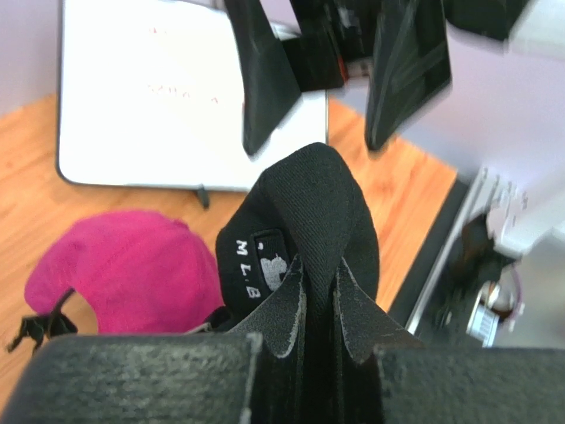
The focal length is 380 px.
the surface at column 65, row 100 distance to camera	56.9 centimeters
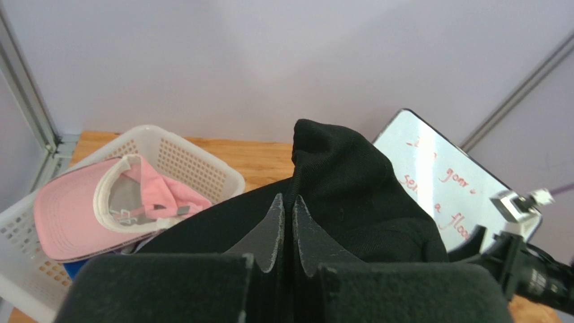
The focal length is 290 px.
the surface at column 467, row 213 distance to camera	67.6 centimeters
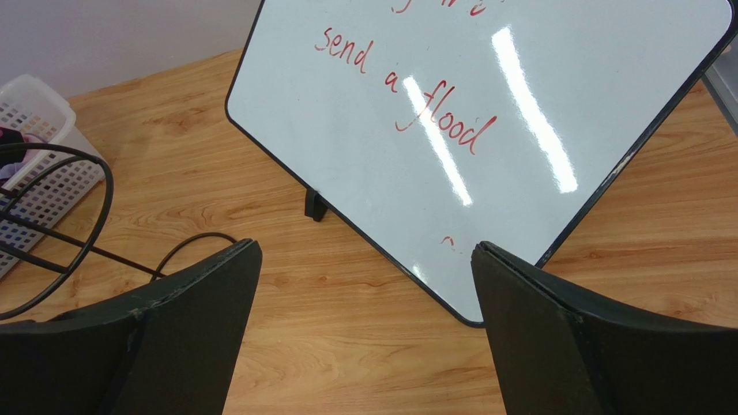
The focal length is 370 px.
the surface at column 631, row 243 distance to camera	32.9 centimeters
